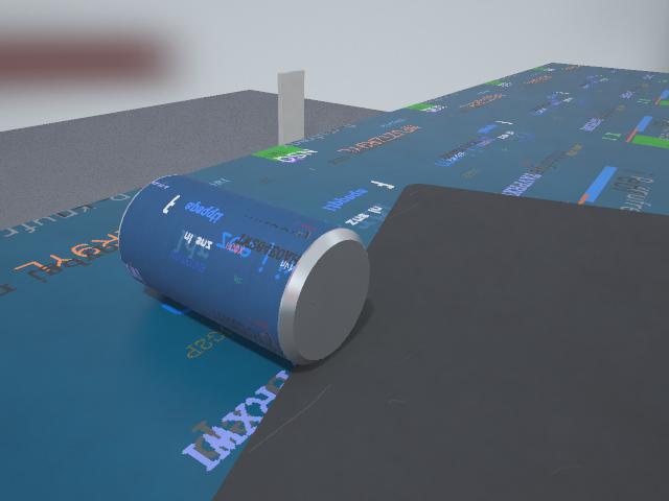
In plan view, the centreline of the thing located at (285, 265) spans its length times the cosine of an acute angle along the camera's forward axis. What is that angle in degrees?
54
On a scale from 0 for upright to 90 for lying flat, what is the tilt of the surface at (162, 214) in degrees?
48
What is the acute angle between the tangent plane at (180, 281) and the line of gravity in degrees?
1
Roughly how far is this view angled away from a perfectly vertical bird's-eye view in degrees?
64
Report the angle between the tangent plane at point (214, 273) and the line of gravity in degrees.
19
